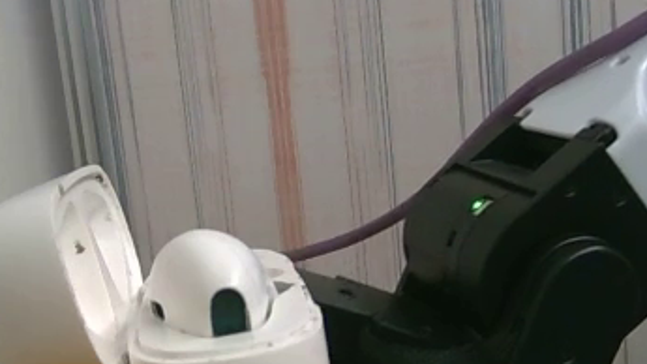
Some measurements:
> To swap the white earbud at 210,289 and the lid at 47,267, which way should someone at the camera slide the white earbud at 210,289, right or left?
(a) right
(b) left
(b) left
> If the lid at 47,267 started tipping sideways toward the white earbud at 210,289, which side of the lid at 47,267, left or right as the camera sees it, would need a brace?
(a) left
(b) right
(b) right
